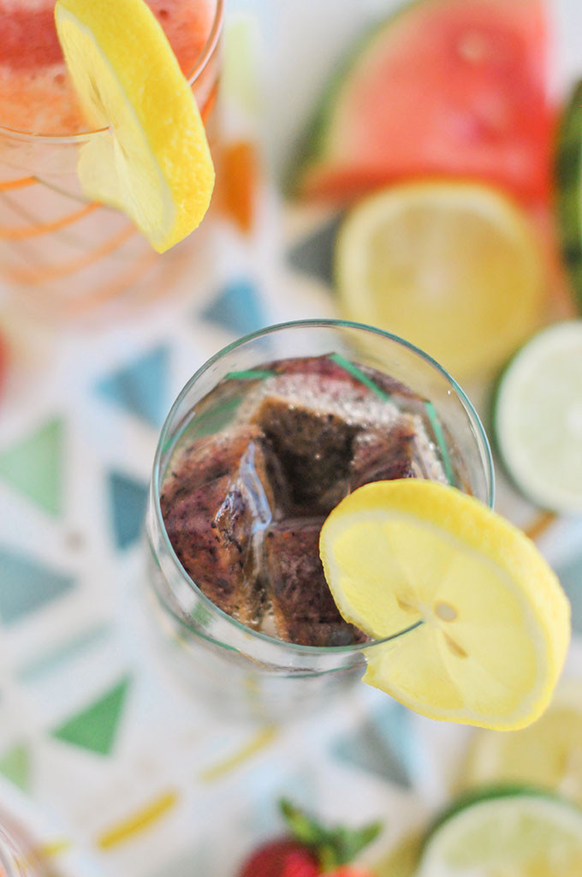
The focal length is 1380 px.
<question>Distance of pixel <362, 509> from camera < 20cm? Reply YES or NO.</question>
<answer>NO.</answer>
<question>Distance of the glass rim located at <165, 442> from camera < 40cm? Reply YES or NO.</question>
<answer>YES.</answer>
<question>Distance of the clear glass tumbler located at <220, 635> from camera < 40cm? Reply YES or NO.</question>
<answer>YES.</answer>
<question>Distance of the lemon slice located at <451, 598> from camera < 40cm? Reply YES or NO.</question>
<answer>YES.</answer>
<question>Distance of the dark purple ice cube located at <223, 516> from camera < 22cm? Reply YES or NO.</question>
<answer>NO.</answer>
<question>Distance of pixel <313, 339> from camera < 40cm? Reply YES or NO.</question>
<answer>YES.</answer>
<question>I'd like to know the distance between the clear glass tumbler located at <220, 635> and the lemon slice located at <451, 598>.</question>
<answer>5.4cm.</answer>
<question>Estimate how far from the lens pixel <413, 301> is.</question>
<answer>40.4cm.</answer>
